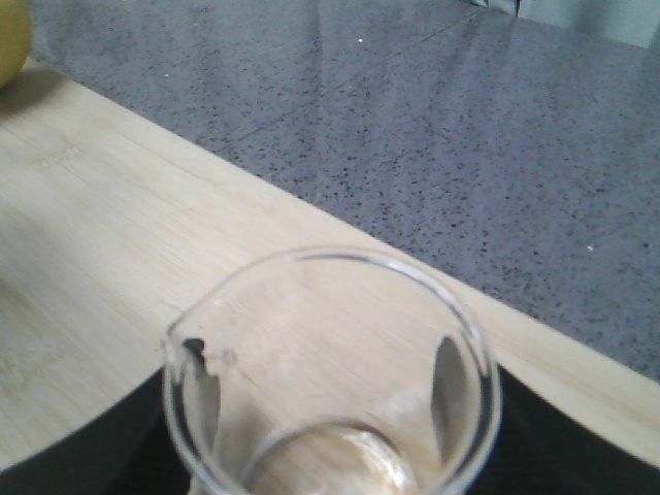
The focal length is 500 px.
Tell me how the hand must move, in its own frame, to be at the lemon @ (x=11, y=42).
0.155m left, then 0.072m up, then 0.168m forward
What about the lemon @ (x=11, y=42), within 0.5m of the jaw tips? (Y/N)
Y
